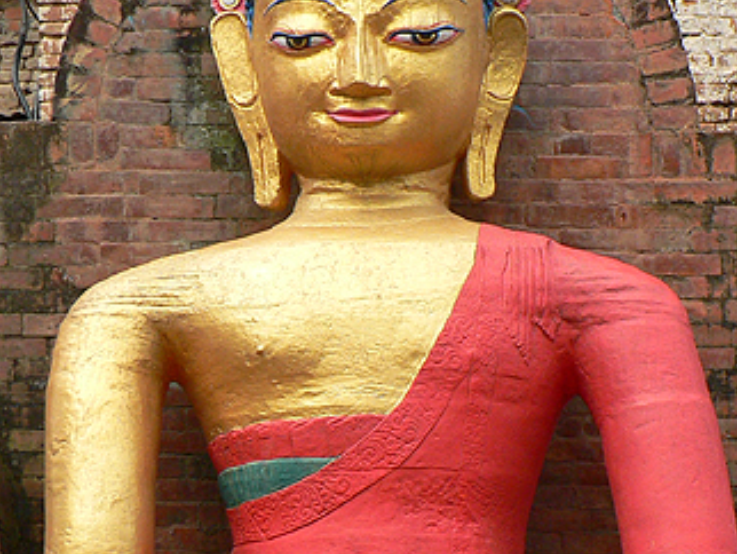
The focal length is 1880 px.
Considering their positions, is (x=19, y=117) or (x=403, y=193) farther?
(x=19, y=117)

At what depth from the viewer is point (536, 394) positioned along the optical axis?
5084 mm

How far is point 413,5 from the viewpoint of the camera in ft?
17.4

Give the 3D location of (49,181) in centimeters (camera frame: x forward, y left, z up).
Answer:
(607, 102, 30)

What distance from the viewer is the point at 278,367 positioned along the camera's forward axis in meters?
5.05

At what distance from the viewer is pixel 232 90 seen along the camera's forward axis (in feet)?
18.8

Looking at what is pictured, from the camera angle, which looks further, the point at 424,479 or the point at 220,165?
the point at 220,165

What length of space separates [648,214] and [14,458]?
84.2 inches

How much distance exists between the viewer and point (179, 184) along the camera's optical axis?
19.9 ft

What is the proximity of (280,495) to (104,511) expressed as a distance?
460mm

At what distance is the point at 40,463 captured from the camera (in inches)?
230

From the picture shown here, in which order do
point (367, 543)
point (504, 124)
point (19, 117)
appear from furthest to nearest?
point (19, 117), point (504, 124), point (367, 543)

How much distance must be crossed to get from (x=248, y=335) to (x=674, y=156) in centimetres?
169

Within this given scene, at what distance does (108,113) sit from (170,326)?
1218 millimetres

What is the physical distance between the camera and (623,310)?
5020 millimetres

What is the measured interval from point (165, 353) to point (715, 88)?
14.7 ft

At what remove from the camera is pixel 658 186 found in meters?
6.00

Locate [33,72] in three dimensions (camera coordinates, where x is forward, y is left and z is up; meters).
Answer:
(11.71, 2.07, 1.26)

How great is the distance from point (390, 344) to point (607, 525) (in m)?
1.15

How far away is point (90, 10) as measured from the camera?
20.4 ft

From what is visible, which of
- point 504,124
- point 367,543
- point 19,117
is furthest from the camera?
point 19,117

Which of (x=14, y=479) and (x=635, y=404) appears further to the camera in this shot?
(x=14, y=479)

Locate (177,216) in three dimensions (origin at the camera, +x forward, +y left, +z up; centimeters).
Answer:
(604, 61, 19)
